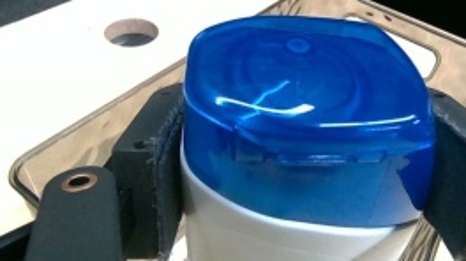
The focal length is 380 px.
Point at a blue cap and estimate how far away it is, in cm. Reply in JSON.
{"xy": [308, 141], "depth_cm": 6.7}
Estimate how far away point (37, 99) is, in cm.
28.1
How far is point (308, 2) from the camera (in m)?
0.325
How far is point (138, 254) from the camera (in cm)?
7.6
